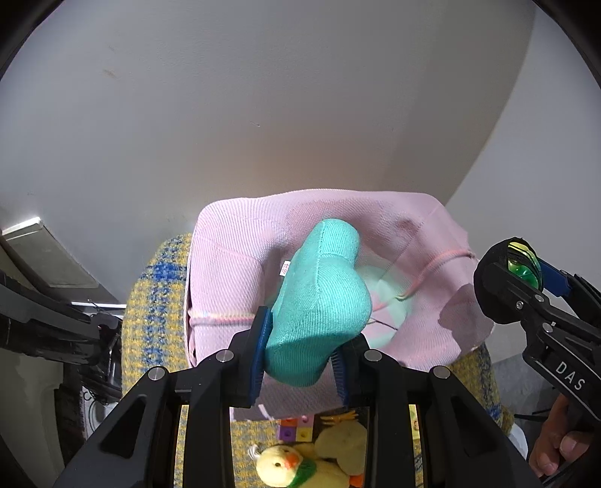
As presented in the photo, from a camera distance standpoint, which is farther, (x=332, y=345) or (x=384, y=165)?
(x=384, y=165)

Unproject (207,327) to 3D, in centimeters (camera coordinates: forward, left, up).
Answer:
(14.3, 6.1, -5.4)

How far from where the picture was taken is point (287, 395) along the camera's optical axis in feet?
0.41

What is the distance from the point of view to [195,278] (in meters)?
0.16

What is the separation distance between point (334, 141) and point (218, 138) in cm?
16.9

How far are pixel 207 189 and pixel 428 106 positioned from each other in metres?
0.37

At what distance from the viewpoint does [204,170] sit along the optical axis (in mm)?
343

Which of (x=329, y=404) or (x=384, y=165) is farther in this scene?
(x=384, y=165)

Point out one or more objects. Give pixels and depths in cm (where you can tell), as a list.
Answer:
- coloured cube (301,432): 21.3 cm
- yellow-blue woven cloth (158,300): 29.2 cm
- teal plush toy (319,300): 7.5 cm
- pink fabric bag (233,240): 18.6 cm
- yellow plush duck (286,466)

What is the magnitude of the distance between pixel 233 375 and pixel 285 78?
29.9 centimetres

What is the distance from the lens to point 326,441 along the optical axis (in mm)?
205

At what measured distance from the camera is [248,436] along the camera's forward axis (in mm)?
208

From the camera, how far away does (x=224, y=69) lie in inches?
8.30

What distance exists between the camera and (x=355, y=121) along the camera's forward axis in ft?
0.86

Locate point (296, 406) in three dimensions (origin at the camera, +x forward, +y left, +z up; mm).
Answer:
(126, 1, -104)

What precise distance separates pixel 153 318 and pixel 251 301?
0.715 feet

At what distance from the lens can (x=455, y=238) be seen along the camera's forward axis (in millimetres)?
232

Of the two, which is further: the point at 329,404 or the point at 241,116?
the point at 241,116
